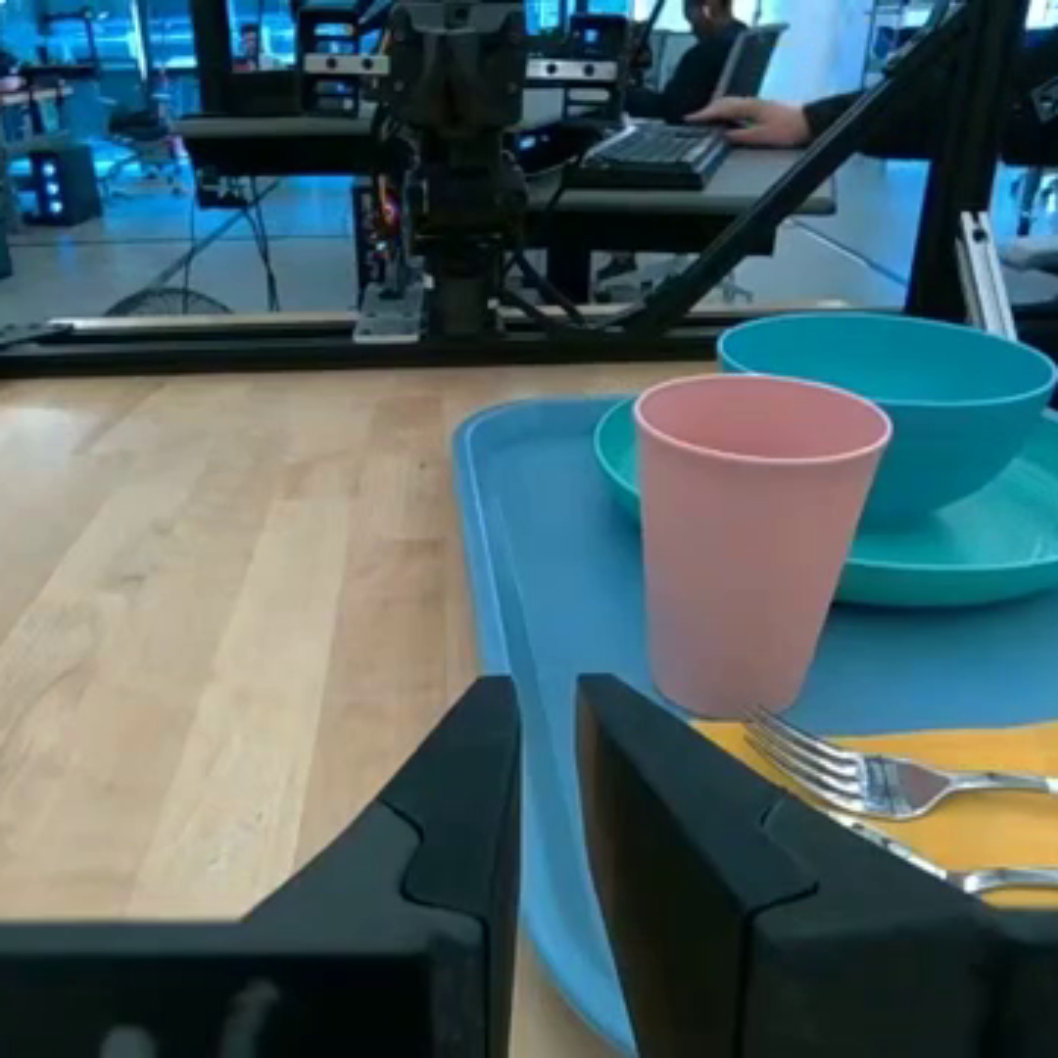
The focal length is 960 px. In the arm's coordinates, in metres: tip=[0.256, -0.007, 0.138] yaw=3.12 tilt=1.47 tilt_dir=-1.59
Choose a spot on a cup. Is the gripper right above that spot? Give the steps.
Cup: pixel (777, 539)
Spot straight below the gripper: below the image
Gap right in the image ≈ 0.094 m
Gap up in the image ≈ 0.187 m
Image right, in the arm's axes = (cos(yaw), sin(yaw)) = (cos(3.12), sin(3.12)) = (-1.000, 0.022)
Image up, in the arm's axes = (-sin(yaw), cos(yaw)) = (-0.022, -1.000)
Move = gap right * image right + gap up * image up = 0.094 * (-1.000, 0.022) + 0.187 * (-0.022, -1.000) = (-0.098, -0.185) m
New position = tip + move = (0.256, -0.007) + (-0.098, -0.185) = (0.158, -0.192) m
Length of the move = sqrt((-0.098)^2 + (-0.185)^2) = 0.209 m
Lined up (within 0.02 m)? 0.209 >= 0.02, so no
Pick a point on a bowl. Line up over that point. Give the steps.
Bowl: pixel (965, 412)
Spot straight below the gripper: below the image
Gap right in the image ≈ 0.208 m
Gap up in the image ≈ 0.298 m
Image right, in the arm's axes = (cos(yaw), sin(yaw)) = (cos(3.12), sin(3.12)) = (-1.000, 0.022)
Image up, in the arm's axes = (-sin(yaw), cos(yaw)) = (-0.022, -1.000)
Move = gap right * image right + gap up * image up = 0.208 * (-1.000, 0.022) + 0.298 * (-0.022, -1.000) = (-0.215, -0.293) m
New position = tip + move = (0.256, -0.007) + (-0.215, -0.293) = (0.041, -0.300) m
Length of the move = sqrt((-0.215)^2 + (-0.293)^2) = 0.363 m
Already lined up (within 0.02 m)? 0.363 >= 0.02, so no
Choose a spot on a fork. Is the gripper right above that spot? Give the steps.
Fork: pixel (889, 789)
Spot straight below the gripper: below the image
Gap right in the image ≈ 0.130 m
Gap up in the image ≈ 0.152 m
Image right, in the arm's axes = (cos(yaw), sin(yaw)) = (cos(3.12), sin(3.12)) = (-1.000, 0.022)
Image up, in the arm's axes = (-sin(yaw), cos(yaw)) = (-0.022, -1.000)
Move = gap right * image right + gap up * image up = 0.130 * (-1.000, 0.022) + 0.152 * (-0.022, -1.000) = (-0.133, -0.149) m
New position = tip + move = (0.256, -0.007) + (-0.133, -0.149) = (0.123, -0.156) m
Length of the move = sqrt((-0.133)^2 + (-0.149)^2) = 0.200 m
Lined up (within 0.02 m)? 0.200 >= 0.02, so no
